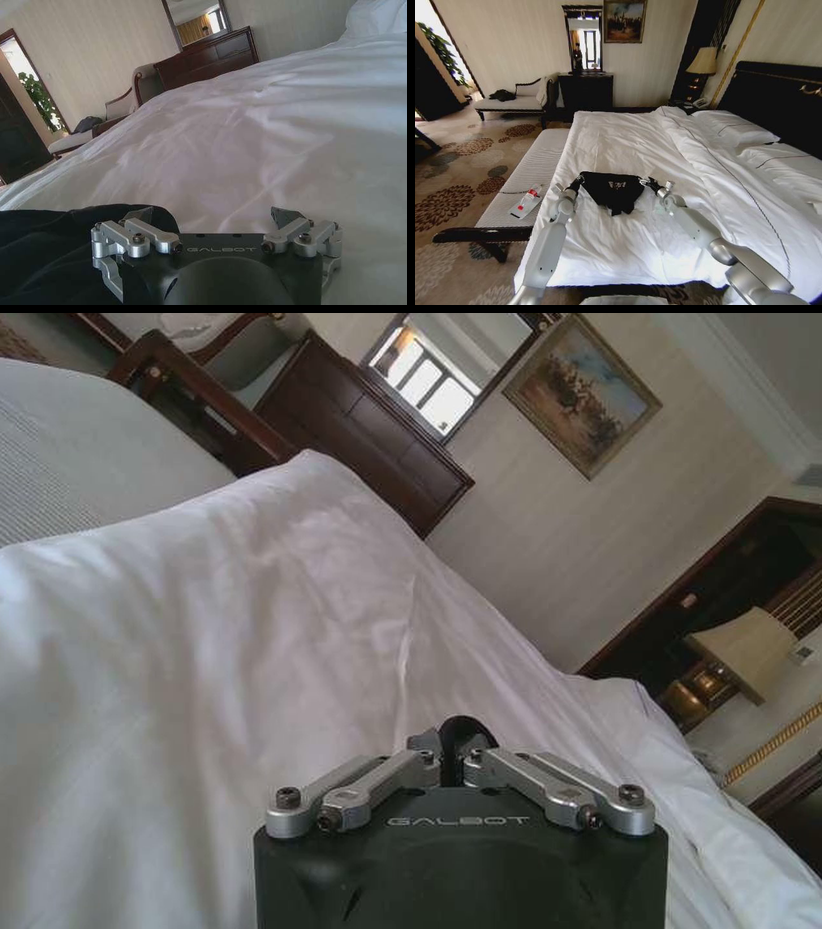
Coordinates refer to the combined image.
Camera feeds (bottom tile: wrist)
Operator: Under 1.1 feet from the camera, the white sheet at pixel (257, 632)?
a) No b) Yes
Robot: a
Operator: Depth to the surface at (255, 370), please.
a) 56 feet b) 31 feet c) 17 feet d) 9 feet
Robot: d
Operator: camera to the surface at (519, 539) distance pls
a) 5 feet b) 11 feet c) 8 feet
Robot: b
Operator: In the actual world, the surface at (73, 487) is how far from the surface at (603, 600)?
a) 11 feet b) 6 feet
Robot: a
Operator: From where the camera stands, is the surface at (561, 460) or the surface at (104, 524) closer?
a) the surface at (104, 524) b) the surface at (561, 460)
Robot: a
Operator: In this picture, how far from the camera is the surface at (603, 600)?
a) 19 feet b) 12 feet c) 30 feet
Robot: b
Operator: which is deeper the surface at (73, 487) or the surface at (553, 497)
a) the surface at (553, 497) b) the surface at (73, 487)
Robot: a
